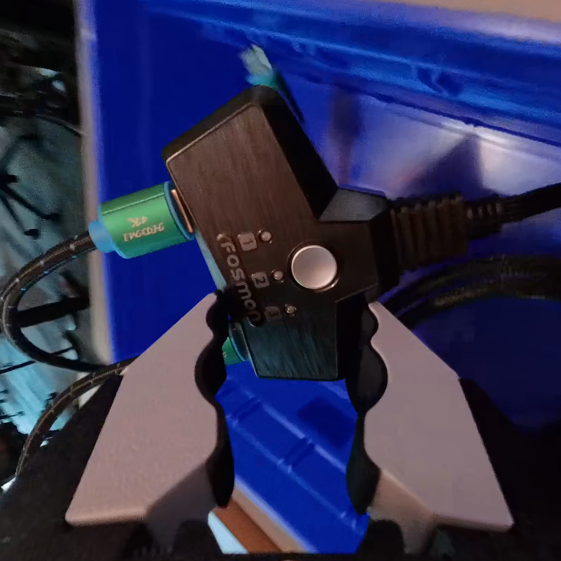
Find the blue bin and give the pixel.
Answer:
(466, 102)

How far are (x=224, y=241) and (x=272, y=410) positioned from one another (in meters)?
0.153

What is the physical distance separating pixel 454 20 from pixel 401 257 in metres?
0.057

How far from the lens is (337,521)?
17.7 centimetres

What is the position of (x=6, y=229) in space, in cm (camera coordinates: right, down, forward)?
(-194.4, -32.8, 273.2)

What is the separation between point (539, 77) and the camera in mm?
100

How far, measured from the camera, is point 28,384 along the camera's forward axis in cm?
371.7

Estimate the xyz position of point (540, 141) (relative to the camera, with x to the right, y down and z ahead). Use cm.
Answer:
(11.3, -5.8, 16.4)

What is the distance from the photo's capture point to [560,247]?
165mm

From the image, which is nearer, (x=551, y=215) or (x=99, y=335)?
(x=551, y=215)

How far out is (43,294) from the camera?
245.3 centimetres

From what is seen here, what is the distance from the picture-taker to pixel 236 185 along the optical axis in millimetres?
114

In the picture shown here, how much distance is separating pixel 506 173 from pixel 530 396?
0.114m

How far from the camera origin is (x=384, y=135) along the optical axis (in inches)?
8.15

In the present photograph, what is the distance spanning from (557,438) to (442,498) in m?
0.166

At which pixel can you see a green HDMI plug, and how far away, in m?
(135, 225), 0.126 m

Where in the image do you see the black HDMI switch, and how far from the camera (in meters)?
(261,204), 0.114 meters

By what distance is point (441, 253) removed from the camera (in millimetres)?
114
